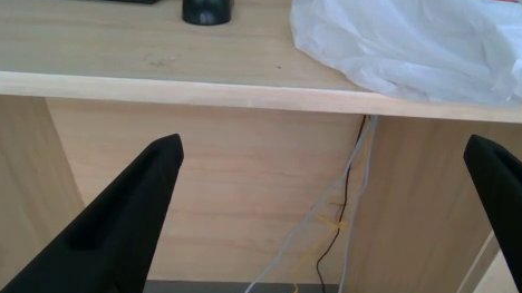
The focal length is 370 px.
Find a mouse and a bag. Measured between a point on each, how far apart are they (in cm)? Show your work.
Mouse: at (206, 9), depth ≈ 36.4 cm
Bag: at (423, 32), depth ≈ 23.5 cm
Difference in the image plane ≈ 18.4 cm
Depth difference = 36.4 - 23.5 = 12.9 cm
Straight-line distance = √(difference in the image plane² + depth difference²) = √(18.4² + 12.9²) = 22.5 cm
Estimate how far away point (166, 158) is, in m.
0.117
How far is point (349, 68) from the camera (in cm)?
27.4
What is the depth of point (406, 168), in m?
0.632
